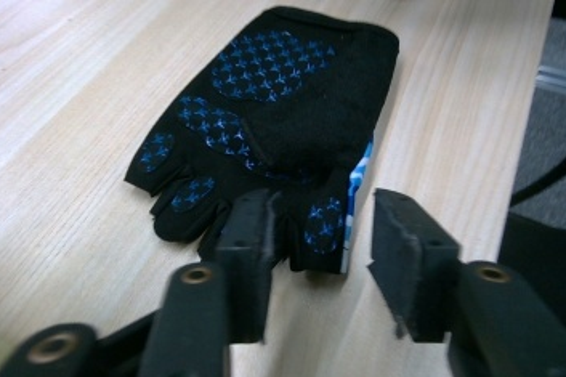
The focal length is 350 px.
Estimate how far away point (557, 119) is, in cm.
90.6
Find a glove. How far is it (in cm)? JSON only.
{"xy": [268, 124], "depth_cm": 12.8}
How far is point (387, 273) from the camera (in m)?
0.086
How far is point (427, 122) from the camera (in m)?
0.150
